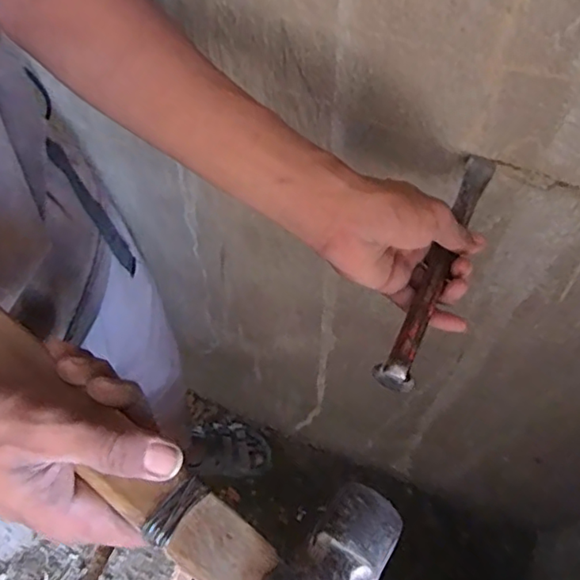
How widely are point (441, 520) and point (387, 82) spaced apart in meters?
1.062

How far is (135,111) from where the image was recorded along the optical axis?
1.199 feet

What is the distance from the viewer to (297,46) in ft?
1.440

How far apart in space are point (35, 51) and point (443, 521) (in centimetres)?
118.8

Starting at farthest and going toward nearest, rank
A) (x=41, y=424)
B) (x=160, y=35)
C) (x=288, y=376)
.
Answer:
(x=288, y=376), (x=160, y=35), (x=41, y=424)

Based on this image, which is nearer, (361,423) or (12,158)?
(12,158)

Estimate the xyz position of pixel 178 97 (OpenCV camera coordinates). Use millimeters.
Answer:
(-70, -122, 358)

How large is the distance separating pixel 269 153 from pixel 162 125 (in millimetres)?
74

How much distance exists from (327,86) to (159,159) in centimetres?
26.5

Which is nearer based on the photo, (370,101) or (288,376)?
(370,101)

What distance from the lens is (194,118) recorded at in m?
0.359

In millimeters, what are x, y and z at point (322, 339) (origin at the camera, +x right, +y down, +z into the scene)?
(49, 74, 842)

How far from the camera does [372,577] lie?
0.249 m

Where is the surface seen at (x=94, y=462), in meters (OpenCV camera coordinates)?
(-0.085, 0.075, 0.246)

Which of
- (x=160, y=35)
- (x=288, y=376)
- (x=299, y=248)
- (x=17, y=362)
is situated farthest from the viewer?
(x=288, y=376)

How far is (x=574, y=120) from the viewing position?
0.394 meters

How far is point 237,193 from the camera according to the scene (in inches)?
14.48

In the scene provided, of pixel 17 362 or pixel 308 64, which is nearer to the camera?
pixel 17 362

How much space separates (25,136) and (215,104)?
0.563 ft

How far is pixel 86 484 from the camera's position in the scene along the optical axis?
0.259 meters

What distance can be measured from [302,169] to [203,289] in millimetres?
553

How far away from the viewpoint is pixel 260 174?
1.169 feet

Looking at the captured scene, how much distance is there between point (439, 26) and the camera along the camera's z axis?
377 mm
